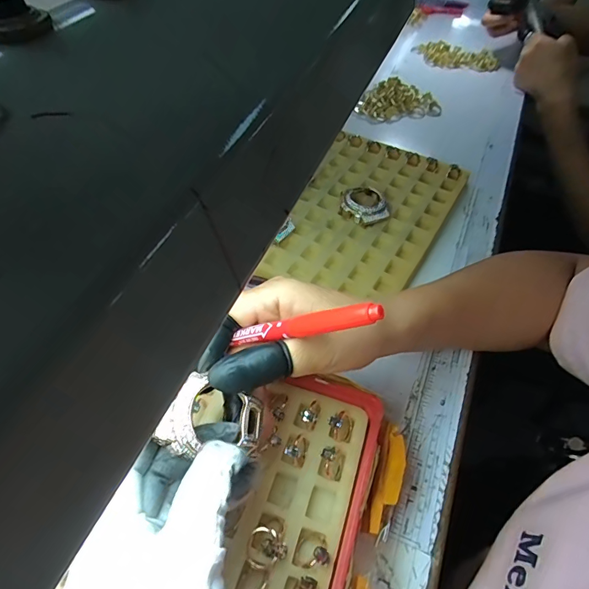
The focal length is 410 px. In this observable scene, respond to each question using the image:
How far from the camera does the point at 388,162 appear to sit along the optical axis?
490 mm

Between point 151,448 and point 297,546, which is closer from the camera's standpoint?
point 151,448

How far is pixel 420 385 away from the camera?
1.059 ft

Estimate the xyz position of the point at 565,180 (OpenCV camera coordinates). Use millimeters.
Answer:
(407, -171, 613)

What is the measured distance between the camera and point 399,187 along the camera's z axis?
457mm

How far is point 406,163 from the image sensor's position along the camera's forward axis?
0.484 metres

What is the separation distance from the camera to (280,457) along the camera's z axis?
0.263 m

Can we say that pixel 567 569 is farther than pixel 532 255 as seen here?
No

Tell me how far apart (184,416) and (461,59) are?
2.413 feet

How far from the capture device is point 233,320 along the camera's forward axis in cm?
22.4

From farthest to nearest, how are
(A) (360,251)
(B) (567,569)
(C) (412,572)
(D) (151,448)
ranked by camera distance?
(A) (360,251) → (C) (412,572) → (B) (567,569) → (D) (151,448)

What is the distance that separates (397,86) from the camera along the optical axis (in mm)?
586

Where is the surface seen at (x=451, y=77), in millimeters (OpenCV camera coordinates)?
(262, -361, 678)

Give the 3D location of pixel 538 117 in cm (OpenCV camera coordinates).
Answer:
(37.4, -27.2, 62.3)

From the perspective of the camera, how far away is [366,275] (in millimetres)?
376

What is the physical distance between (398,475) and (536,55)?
64.4 centimetres

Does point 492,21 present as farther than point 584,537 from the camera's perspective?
Yes

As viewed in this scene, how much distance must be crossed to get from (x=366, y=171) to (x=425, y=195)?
0.077 m

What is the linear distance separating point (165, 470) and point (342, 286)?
0.227 m

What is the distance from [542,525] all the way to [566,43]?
66.8 cm

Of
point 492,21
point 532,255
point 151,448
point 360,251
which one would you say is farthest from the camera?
point 492,21

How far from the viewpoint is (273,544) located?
23.0 centimetres

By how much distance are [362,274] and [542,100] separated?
0.472m
